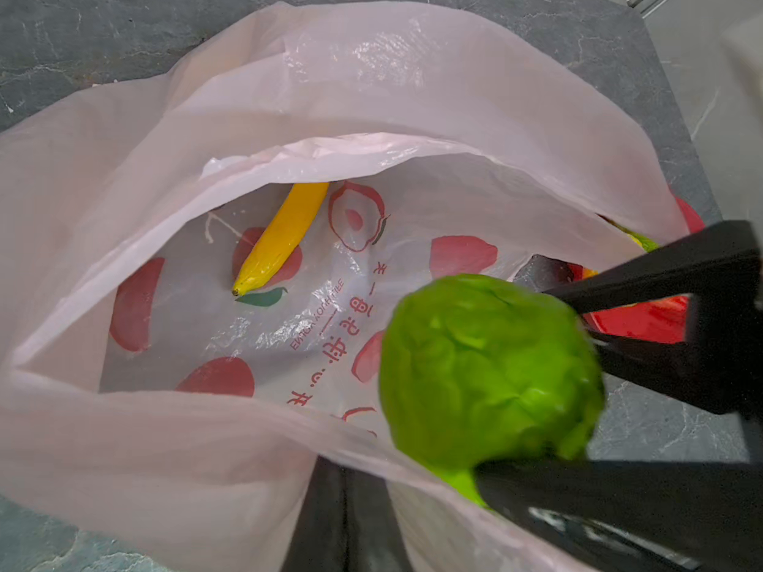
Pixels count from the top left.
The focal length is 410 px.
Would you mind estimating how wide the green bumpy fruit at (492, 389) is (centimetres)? 6.8 centimetres
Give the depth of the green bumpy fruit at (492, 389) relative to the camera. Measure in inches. 4.7 inches
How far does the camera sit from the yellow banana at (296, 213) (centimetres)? 33.3 centimetres
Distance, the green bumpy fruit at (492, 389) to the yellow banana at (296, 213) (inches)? 9.3 inches
